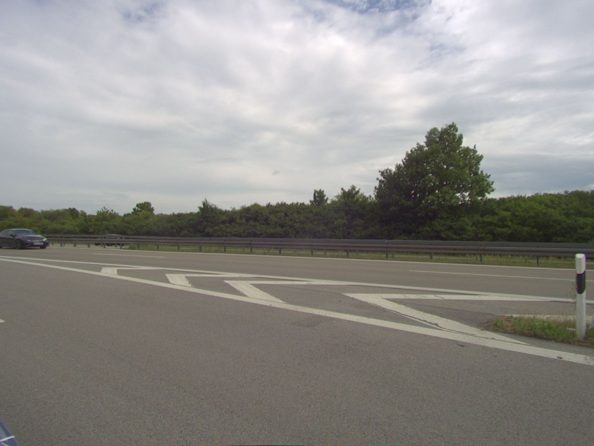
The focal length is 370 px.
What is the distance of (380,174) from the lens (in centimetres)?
3978

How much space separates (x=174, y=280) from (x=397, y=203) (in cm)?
3213

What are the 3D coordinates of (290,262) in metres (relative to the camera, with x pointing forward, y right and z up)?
(16.31, -0.31, -1.70)

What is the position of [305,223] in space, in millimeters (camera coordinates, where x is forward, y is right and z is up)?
(43623, 973, -64)

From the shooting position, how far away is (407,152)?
39.0 m

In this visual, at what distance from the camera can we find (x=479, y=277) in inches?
436

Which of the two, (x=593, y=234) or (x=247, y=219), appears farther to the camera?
(x=247, y=219)

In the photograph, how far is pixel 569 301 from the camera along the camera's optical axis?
7538 mm

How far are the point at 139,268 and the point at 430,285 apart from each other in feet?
32.4

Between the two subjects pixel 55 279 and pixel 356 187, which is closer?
pixel 55 279

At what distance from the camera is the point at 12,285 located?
30.7 feet

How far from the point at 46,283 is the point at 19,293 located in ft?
5.55

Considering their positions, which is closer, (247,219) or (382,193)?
(382,193)

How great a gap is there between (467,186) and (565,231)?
8.11 m

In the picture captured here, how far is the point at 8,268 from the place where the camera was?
537 inches

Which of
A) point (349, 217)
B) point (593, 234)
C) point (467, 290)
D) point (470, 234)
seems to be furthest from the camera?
point (349, 217)

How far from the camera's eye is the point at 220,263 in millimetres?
15383

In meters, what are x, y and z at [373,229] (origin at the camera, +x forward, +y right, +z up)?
(38.27, 7.66, -0.61)

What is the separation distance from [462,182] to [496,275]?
87.3 ft

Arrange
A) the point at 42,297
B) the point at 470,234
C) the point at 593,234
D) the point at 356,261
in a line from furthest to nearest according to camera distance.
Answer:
the point at 470,234
the point at 593,234
the point at 356,261
the point at 42,297

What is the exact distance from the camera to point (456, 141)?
122ft

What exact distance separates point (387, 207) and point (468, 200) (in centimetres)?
753

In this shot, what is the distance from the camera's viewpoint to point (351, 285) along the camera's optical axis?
941cm
